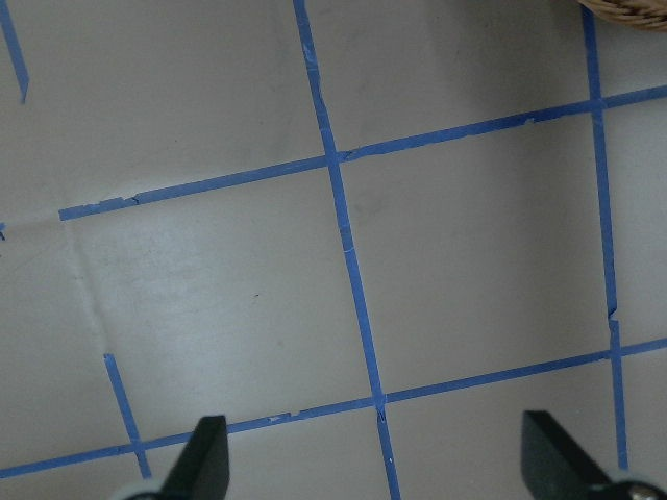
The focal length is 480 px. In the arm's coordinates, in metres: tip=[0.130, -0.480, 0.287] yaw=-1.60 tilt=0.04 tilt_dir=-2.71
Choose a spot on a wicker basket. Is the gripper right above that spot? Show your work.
Wicker basket: at (649, 20)
Where the gripper would land: (343, 267)
Offset right in the image ≈ 0.216 m
Offset up in the image ≈ 0.185 m
Image right, in the arm's axes = (cos(yaw), sin(yaw)) = (cos(-1.60), sin(-1.60)) = (-0.029, -1.000)
Image up, in the arm's axes = (-sin(yaw), cos(yaw)) = (1.000, -0.029)
Move = offset right × image right + offset up × image up = 0.216 × (-0.029, -1.000) + 0.185 × (1.000, -0.029) = (0.179, -0.221) m
New position = tip + move = (0.130, -0.480) + (0.179, -0.221) = (0.309, -0.701) m
Length of the move = √(0.179² + (-0.221)²) = 0.284 m
Lined up (within 0.02 m)? 0.284 ≥ 0.02, so no
